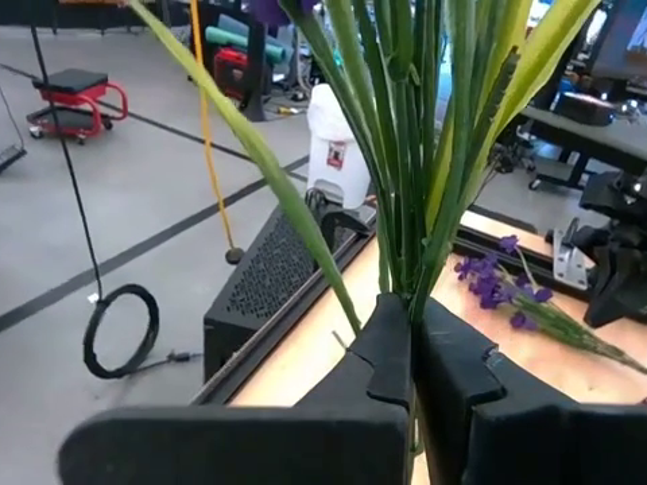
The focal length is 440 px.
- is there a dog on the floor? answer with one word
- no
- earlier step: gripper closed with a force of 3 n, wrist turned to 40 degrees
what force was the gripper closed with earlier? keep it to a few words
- a force of 3 n
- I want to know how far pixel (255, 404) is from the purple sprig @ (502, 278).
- ~381 millimeters
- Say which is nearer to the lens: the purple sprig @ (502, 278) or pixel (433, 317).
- The closer one is pixel (433, 317).
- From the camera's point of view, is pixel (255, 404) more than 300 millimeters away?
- Yes
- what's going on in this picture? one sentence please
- a black gripper is holding a bunch of green stems with long leaves over a light tabletop, with a workshop-like space in the background.
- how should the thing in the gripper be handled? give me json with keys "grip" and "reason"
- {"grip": "gentle but steady, around the stems", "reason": "the thin stems and leaves could bend or get crushed"}
